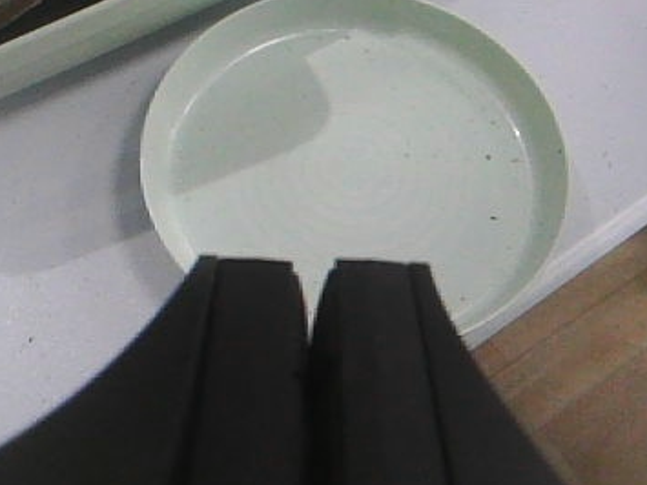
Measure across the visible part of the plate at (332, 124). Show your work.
True size: about 18.4 cm
Edges: (148, 113), (566, 188)
Size in the image = sqrt((566 - 148)^2 + (188 - 113)^2) = 425 px
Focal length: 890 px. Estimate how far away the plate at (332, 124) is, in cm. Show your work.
Depth = focal length * true size / size in the image = 890 * 18.4 / 425 = 38.5 cm
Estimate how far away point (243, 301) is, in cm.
10.3
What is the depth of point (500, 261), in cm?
37.4
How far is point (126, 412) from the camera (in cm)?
7.9
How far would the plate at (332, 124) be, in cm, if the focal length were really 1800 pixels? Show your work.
Depth = focal length * true size / size in the image = 1800 * 18.4 / 425 = 77.9 cm
